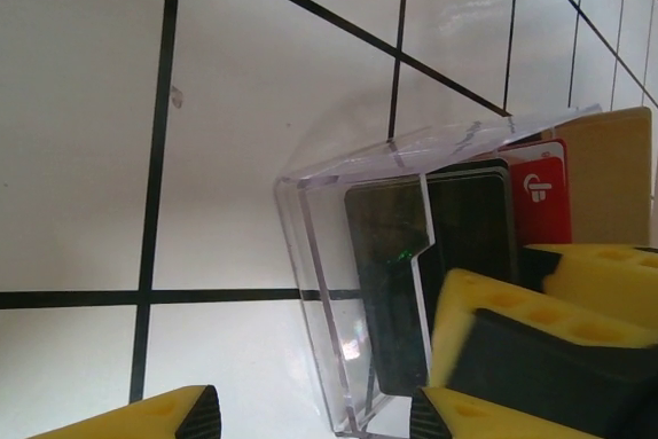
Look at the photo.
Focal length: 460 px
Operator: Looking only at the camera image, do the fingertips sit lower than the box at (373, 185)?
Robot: Yes.
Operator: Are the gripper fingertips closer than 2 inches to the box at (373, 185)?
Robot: No.
